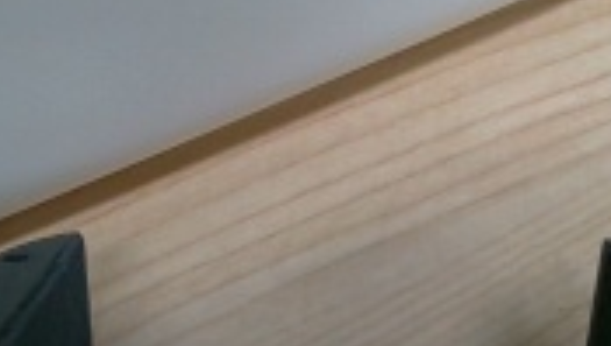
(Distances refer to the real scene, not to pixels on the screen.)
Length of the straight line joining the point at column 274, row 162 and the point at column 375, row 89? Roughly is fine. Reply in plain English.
2 centimetres

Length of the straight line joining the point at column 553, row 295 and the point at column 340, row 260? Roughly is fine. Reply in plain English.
3 centimetres

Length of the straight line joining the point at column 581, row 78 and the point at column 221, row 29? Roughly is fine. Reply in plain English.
7 centimetres

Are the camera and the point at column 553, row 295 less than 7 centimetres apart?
nope

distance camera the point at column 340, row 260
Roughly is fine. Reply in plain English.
About 12 centimetres.

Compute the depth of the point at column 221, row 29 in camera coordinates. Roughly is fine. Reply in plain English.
It's 10 centimetres away.

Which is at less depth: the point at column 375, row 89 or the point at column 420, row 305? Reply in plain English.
That would be the point at column 420, row 305.

